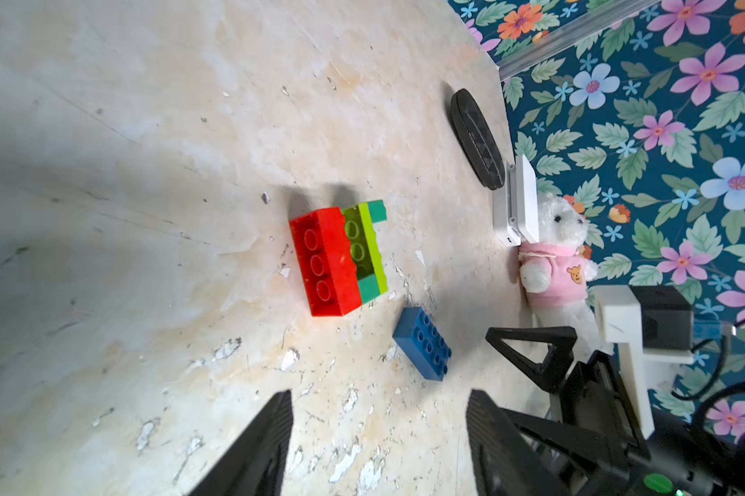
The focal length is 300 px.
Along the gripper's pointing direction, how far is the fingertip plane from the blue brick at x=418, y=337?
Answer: 0.125 meters
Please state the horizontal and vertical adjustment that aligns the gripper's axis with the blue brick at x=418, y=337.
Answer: right 0.028 meters, then down 0.096 meters
